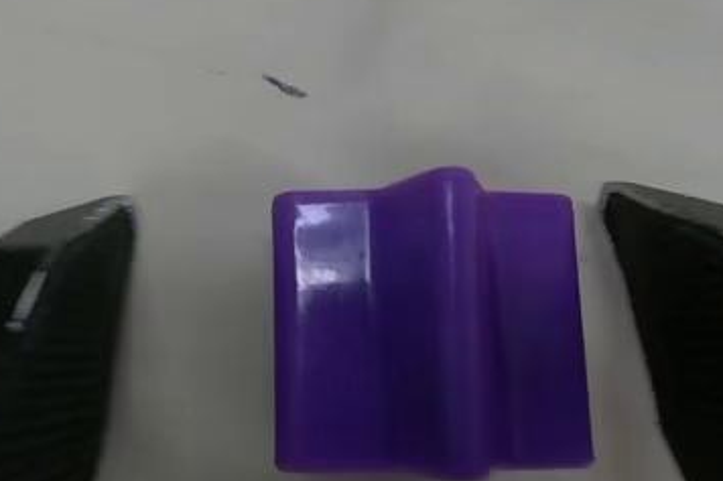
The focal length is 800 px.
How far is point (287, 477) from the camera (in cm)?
9.1
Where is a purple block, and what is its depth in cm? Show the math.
Pixel: (427, 291)
Endpoints: (429, 173), (434, 476)
Size in the image = sqrt((434 - 429)^2 + (476 - 173)^2) = 303 px
Actual size: about 3.0 cm
Distance = focal length * actual size / size in the image = 800 * 3.0 / 303 = 7.9 cm
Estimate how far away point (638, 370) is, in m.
0.097
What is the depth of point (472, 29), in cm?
11.5
